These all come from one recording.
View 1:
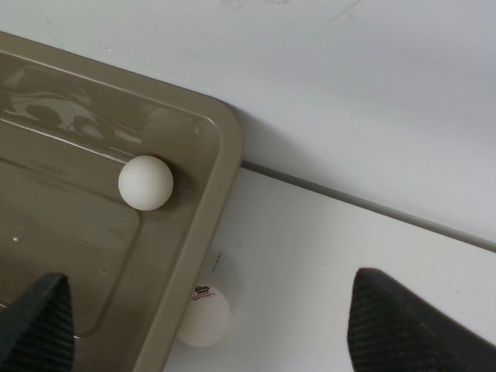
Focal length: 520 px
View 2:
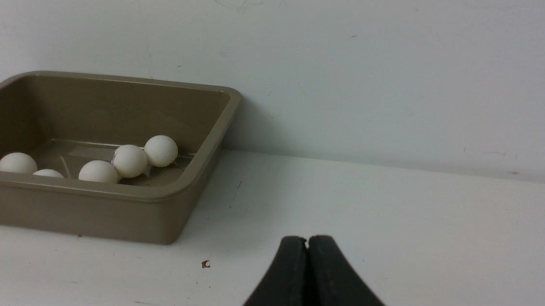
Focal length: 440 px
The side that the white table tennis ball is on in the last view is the left.
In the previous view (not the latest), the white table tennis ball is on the left.
